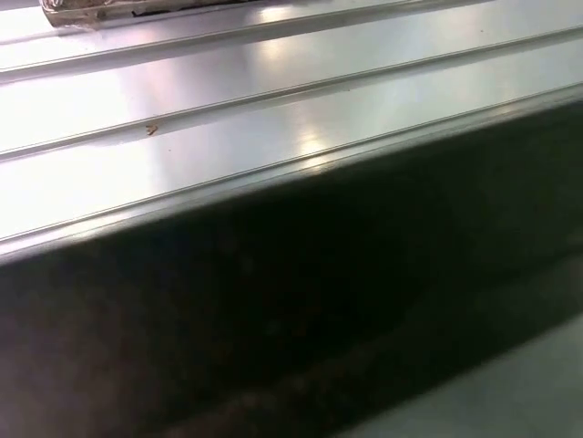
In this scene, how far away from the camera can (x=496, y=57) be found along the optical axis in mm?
231

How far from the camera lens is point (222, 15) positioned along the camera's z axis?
0.661 feet

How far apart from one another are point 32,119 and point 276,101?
4.70 inches

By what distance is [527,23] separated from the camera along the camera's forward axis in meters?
0.243

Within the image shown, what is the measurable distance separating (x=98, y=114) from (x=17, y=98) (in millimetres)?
38

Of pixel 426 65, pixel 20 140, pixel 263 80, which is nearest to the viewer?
pixel 20 140

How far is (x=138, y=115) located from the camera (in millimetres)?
180

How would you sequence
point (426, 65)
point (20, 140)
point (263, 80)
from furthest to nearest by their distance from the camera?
point (426, 65)
point (263, 80)
point (20, 140)

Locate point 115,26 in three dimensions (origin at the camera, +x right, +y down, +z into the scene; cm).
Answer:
(-9.1, -10.3, 18.7)

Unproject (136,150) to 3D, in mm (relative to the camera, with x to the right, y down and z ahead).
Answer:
(-74, -35, 175)

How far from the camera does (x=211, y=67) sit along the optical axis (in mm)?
195

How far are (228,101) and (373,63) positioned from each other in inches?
3.55

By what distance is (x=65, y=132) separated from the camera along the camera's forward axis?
0.171 metres

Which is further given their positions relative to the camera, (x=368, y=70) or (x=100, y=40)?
(x=368, y=70)

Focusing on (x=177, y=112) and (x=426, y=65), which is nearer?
(x=177, y=112)

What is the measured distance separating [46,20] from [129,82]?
0.051 meters

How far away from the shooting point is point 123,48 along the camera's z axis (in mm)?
187

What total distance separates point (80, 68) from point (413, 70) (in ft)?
0.603

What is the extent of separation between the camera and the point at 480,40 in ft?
0.758

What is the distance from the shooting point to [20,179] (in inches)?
6.40

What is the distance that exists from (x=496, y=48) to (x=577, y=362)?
0.198m

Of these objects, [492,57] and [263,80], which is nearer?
[263,80]

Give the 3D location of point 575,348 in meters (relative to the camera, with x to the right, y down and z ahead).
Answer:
(0.164, 0.072, 0.206)
